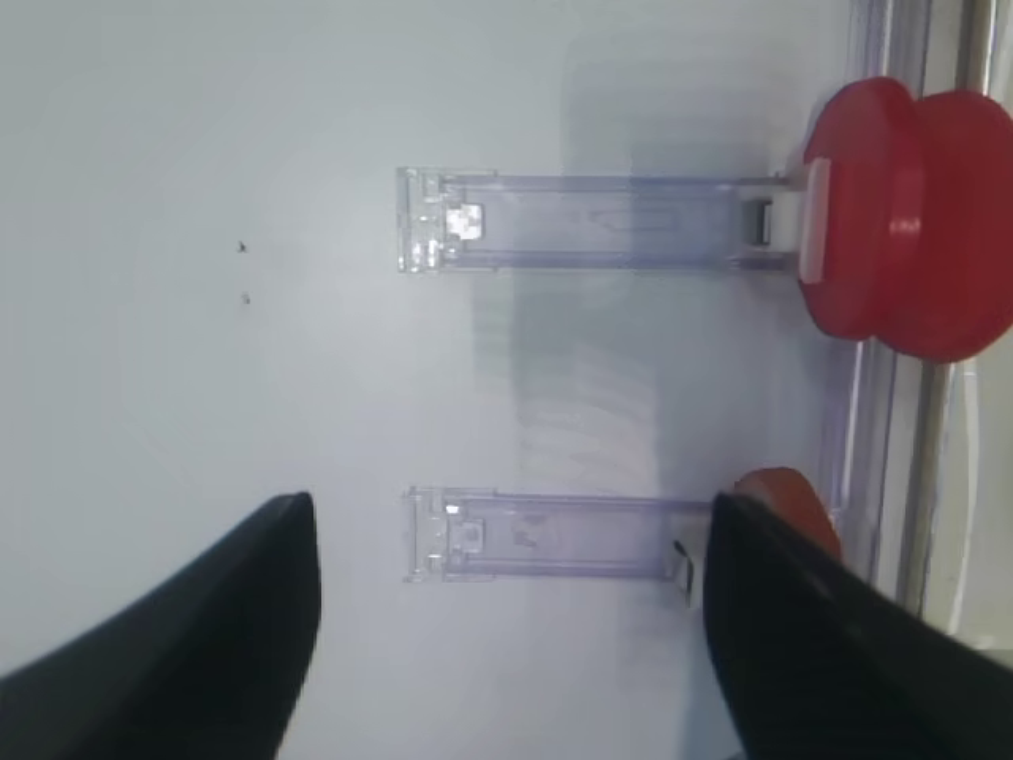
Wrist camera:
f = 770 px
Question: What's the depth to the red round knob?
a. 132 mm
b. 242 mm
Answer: b

